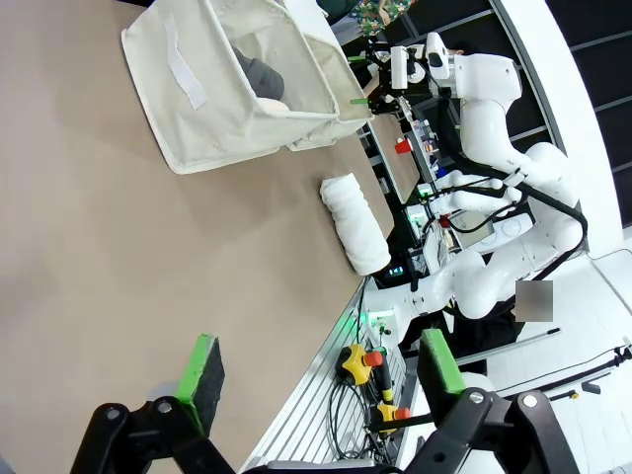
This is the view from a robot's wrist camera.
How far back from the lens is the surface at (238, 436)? 34 cm.
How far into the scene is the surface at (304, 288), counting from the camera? 56 cm.
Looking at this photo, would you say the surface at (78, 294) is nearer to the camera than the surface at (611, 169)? Yes.
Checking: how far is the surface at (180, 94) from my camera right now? 35 cm.
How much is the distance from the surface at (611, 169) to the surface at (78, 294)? 487 cm.
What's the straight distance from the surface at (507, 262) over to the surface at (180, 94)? 85 cm.
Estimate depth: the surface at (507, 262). 85 cm.
